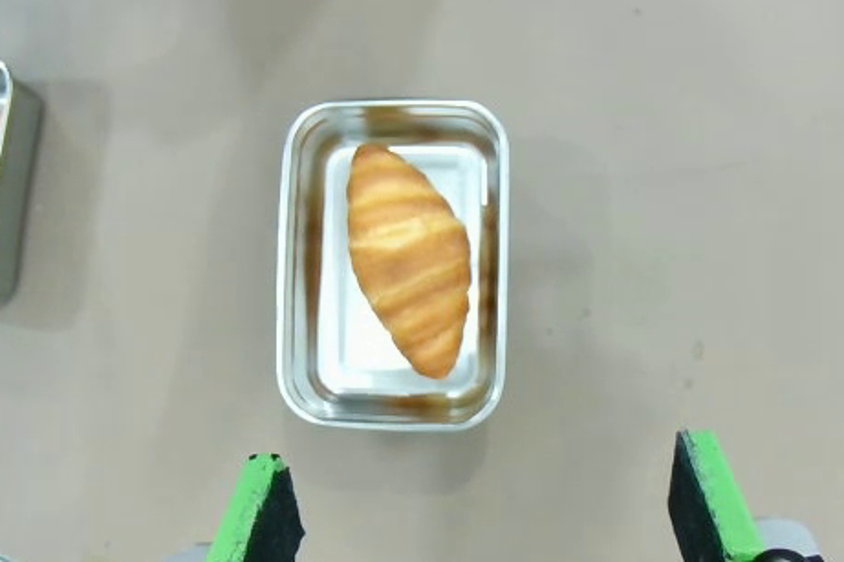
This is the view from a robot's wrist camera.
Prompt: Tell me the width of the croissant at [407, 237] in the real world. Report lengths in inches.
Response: 2.6 inches

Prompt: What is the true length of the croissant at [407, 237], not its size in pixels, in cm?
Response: 11.8 centimetres

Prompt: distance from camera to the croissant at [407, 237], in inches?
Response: 14.4 inches

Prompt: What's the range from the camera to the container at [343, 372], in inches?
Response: 16.4 inches

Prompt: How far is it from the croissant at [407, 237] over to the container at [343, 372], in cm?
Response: 10.5 centimetres

